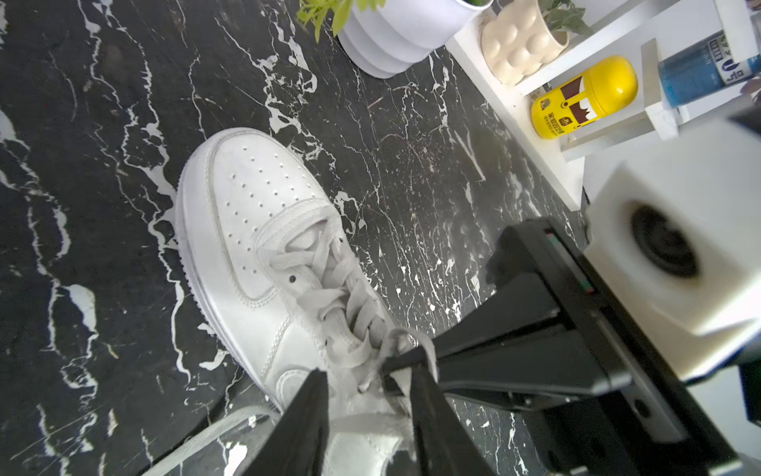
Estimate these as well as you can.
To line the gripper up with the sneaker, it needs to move 4.3 centimetres to the left.
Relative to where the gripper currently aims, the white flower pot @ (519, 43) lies 20.4 centimetres to the right and 14.0 centimetres up.
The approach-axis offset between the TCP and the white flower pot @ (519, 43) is 37.5 centimetres.
